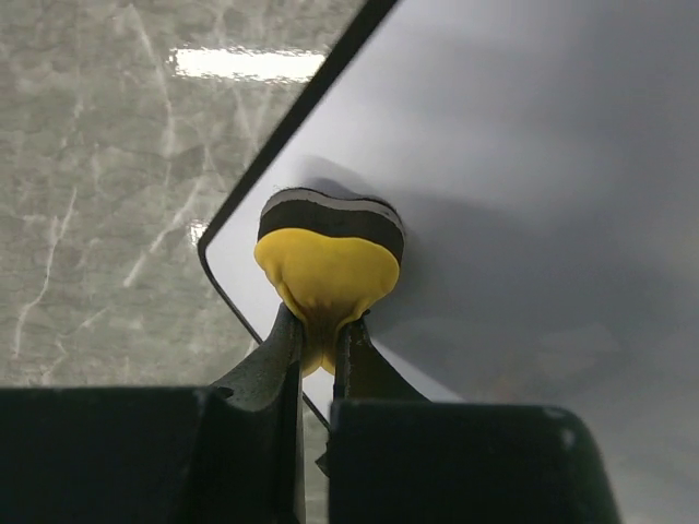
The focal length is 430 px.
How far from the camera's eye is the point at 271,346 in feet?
0.358

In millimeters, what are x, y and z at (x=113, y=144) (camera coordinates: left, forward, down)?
(117, 210, -60)

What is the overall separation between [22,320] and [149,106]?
164 mm

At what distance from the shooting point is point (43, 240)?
0.236 metres

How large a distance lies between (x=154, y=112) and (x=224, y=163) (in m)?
0.040

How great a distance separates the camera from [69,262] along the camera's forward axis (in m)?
0.240

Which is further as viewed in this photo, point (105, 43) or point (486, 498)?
point (105, 43)

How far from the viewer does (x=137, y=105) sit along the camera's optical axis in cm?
20.1

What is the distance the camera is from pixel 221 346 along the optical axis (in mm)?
253

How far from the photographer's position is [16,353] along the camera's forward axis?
10.73 inches

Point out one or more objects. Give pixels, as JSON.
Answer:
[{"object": "sponge", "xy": [328, 262]}]

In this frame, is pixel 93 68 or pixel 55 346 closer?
pixel 93 68

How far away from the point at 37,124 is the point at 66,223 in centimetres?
5.1

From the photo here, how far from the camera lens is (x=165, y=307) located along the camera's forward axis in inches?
9.68

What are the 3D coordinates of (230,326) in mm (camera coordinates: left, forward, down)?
(68, 247, 36)

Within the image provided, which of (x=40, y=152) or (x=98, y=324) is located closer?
(x=40, y=152)

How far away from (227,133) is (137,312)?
0.122 meters

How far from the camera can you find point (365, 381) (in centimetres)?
9.1
